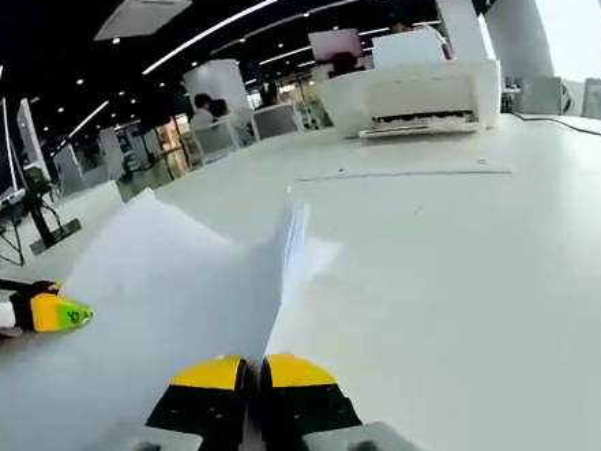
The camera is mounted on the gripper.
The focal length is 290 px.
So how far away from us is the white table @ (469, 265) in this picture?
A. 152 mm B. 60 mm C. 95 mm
A. 152 mm
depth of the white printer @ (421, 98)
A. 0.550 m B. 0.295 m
A. 0.550 m
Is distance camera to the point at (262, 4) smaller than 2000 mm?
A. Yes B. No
B. No
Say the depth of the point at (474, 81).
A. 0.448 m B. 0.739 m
A. 0.448 m
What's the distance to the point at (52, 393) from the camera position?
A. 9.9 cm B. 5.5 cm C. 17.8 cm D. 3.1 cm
A. 9.9 cm
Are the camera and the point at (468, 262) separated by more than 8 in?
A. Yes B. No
B. No
